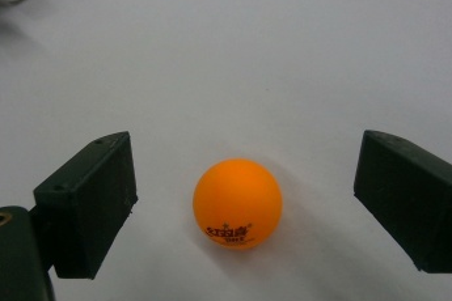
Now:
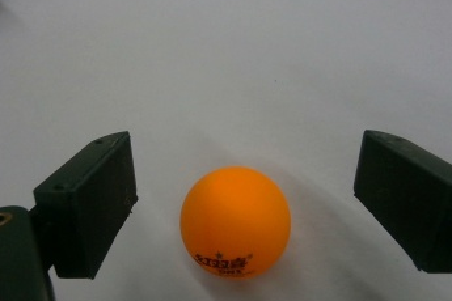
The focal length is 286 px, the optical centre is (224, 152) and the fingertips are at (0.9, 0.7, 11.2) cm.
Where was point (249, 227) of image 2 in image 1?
[249, 203]
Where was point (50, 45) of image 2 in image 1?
[68, 66]
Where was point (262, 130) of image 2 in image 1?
[260, 131]
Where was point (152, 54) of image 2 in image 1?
[158, 69]
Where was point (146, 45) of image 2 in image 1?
[152, 61]
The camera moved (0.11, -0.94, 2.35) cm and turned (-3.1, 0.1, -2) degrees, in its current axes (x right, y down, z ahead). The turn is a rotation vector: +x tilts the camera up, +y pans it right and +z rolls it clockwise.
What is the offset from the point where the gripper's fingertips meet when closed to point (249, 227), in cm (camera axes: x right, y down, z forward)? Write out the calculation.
Match in image 1: (249, 203)
Lens distortion: small
Corrected for the turn = (249, 203) rotated by (3.1, -0.1, 2) degrees = (247, 188)
Parallax in y = 188 - 227 = -39 px
Pixels from centre = 188 - 152 = 36 px
Depth = (focal length * move down - pixels from centre * move ahead) / parallax = (286 * (-0.94) - 36 * 2.35) / (-39) = (-268.84 - 84.6) / (-39) = -353.44 / (-39) = 9.1 cm
Right of the camera = (x - centre x) * depth / focal length = (249 - 224) * 9.1 / 286 = 0.8 cm
Down from the camera = (y - centre y) * depth / focal length = (227 - 152) * 9.1 / 286 = 2.4 cm
Offset = (right, down, depth) - fingertips = (0.8, 2.4, 9.1) - (0.9, 0.7, 11.2) = (-0.1, 1.7, -2.1) cm
Between the fingers? maybe
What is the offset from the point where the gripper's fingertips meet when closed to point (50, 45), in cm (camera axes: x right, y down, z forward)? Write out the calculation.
Match in image 1: (68, 66)
Lens distortion: small
Corrected for the turn = (68, 66) rotated by (3.1, -0.1, 2) degrees = (68, 43)
Parallax in x = 68 - 50 = 18 px
Pixels from centre = 68 - 224 = -156 px
Depth = (focal length * move right - pixels from centre * move ahead) / parallax = (286 * 0.11 - (-156) * 2.35) / 18 = (31.46 - (-366.6)) / 18 = 398.06 / 18 = 22.1 cm
Right of the camera: about -13.6 cm
Down from the camera: about -8.4 cm
Offset = (right, down, depth) - fingertips = (-13.6, -8.4, 22.1) - (0.9, 0.7, 11.2) = (-14.5, -9.1, 10.9) cm
Between the fingers? no
